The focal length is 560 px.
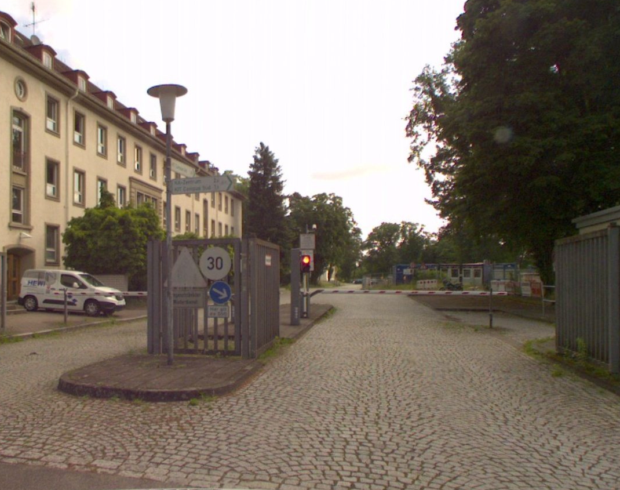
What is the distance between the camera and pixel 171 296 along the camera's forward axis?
33.7 feet

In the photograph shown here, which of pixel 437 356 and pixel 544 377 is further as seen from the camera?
pixel 437 356

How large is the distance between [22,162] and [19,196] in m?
2.10

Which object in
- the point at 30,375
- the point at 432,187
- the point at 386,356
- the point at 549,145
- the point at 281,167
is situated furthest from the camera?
the point at 281,167

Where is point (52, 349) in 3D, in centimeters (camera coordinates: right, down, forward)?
(-558, 223, 1115)

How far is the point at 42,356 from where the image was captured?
397 inches

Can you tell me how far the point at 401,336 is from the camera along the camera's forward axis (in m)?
15.3

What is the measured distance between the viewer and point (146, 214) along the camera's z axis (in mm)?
26678

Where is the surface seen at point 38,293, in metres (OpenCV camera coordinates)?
(-11.02, 1.90, 20.85)

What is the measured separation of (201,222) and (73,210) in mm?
25798

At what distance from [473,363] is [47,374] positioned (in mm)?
7548

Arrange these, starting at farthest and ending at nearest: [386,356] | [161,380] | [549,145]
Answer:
[549,145], [386,356], [161,380]

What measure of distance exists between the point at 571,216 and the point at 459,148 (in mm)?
6918

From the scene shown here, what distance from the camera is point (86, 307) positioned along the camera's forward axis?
20.7 meters

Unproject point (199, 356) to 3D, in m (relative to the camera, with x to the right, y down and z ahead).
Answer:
(-1.98, 1.92, 9.58)

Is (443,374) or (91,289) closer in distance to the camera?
(443,374)

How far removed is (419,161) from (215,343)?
45.6m

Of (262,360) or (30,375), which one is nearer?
(30,375)

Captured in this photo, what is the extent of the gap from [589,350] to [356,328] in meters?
7.31

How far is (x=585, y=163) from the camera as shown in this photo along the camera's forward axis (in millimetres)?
26389

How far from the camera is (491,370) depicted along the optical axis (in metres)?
10.4

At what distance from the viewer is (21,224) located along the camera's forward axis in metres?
25.5

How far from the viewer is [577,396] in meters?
8.49
